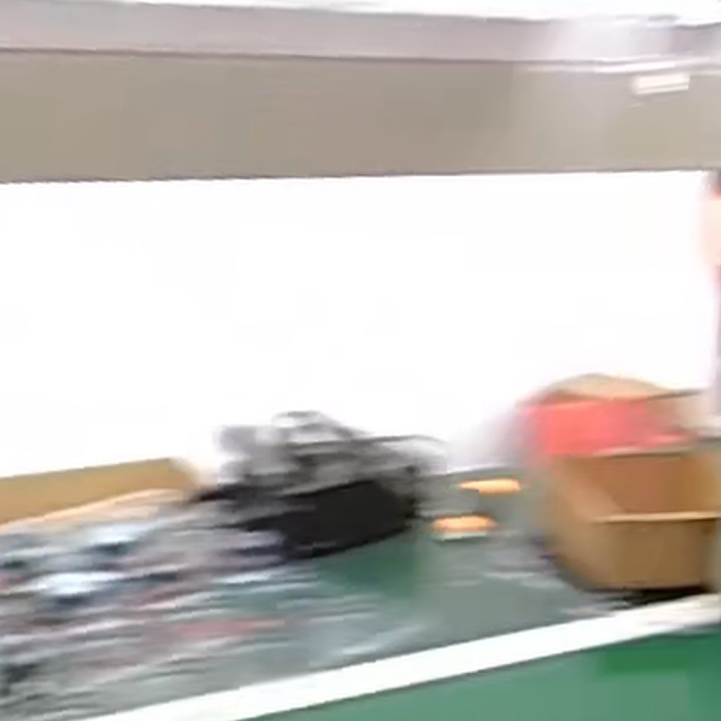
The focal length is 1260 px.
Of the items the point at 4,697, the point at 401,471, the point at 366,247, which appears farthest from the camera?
the point at 366,247

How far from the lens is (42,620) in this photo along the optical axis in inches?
41.80

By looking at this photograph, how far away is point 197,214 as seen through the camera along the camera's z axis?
287.5 cm

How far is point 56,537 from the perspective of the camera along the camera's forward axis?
3.883 ft

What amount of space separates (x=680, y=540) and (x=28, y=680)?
1.849 ft

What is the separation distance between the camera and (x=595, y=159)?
463 millimetres

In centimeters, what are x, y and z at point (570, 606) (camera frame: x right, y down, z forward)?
(19.1, 22.4, 114.8)

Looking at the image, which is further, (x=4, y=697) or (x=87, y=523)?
(x=87, y=523)

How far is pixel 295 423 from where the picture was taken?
1.245 m

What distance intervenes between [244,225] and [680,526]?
1.902 m

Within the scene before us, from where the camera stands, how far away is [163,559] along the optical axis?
1.134 m

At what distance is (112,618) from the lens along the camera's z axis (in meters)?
1.040

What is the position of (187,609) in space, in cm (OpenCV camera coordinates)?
(-14.3, 20.6, 105.1)

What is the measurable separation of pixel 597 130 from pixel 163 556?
78.1cm

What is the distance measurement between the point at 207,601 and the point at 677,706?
412 millimetres

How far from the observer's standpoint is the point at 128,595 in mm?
1068

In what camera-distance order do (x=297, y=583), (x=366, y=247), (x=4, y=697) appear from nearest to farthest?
(x=4, y=697) < (x=297, y=583) < (x=366, y=247)

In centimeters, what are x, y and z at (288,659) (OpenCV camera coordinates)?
(-5.7, 23.9, 101.2)

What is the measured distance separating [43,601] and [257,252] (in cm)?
184.9

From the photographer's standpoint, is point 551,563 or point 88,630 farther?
point 551,563

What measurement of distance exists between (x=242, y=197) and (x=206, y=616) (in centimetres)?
191.1

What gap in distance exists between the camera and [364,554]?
3.949 ft
